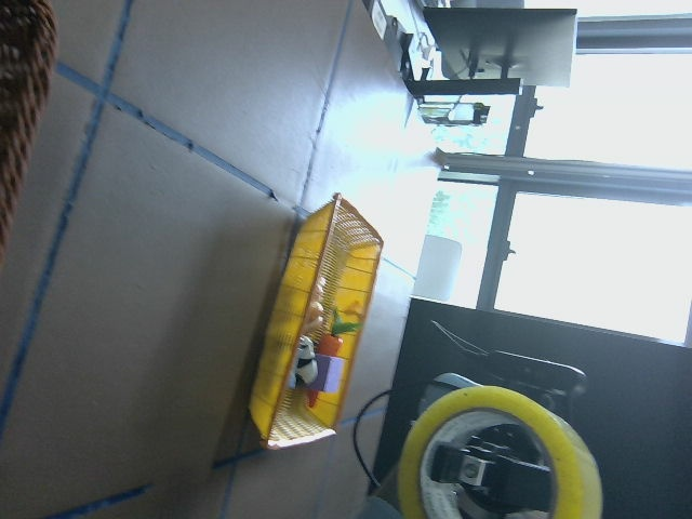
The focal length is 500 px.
How long would a straight line from the point at column 96, row 385 to the point at column 331, row 384 be?
[1] 14 cm [2] 45 cm [3] 25 cm [4] 8 cm
Answer:
2
What is the distance between the point at column 252, row 137 and the point at column 564, row 23, measured point to point?
[1] 95 cm [2] 21 cm [3] 10 cm [4] 45 cm
Answer:
1
What's the depth to the point at column 96, row 385?
[1] 21 cm [2] 75 cm [3] 32 cm [4] 49 cm
Answer:
4
Which is farther out, the point at column 261, row 26 or the point at column 281, row 297?
[1] the point at column 261, row 26 [2] the point at column 281, row 297
Answer:
2
